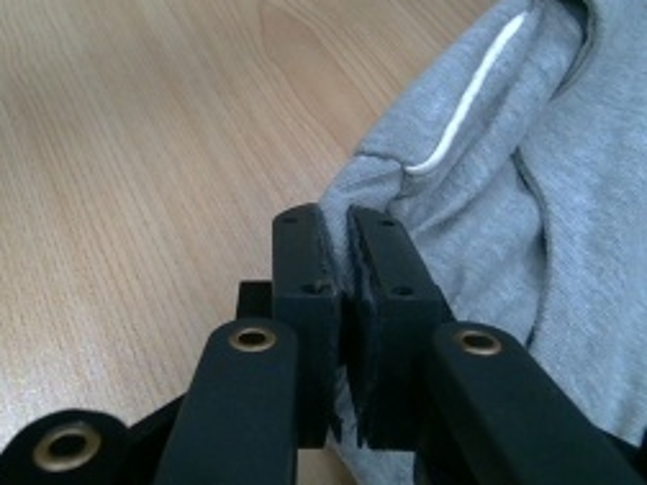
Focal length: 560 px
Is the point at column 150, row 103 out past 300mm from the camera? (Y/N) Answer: N
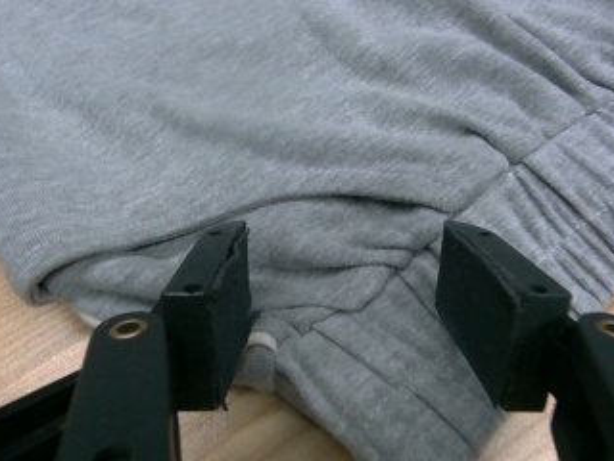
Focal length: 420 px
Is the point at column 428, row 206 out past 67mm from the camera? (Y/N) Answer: Y
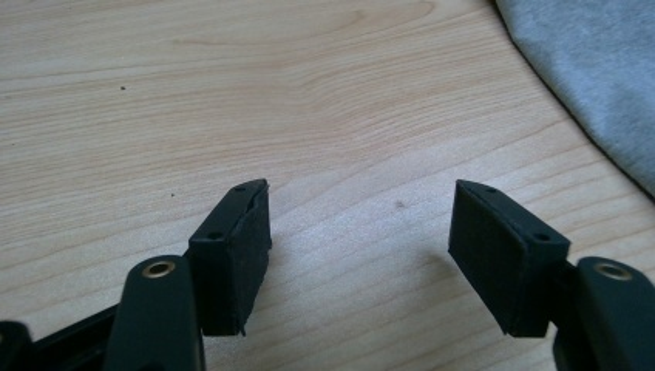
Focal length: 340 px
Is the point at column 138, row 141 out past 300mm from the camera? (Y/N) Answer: N
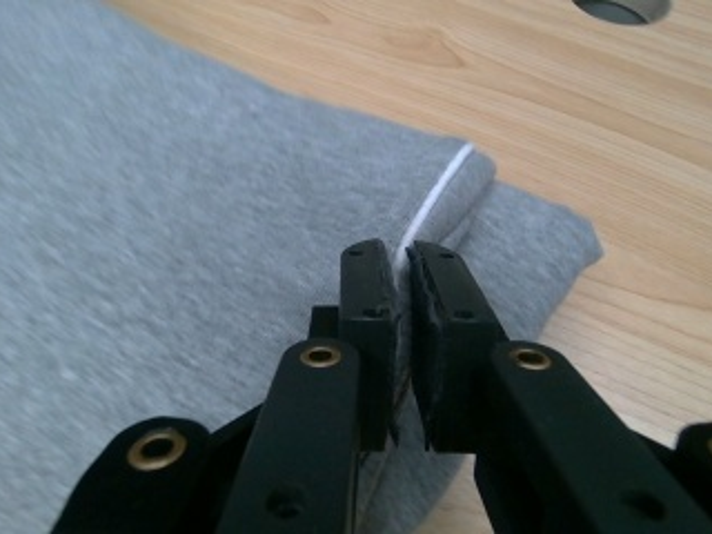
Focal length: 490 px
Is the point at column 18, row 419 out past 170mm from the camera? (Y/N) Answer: N
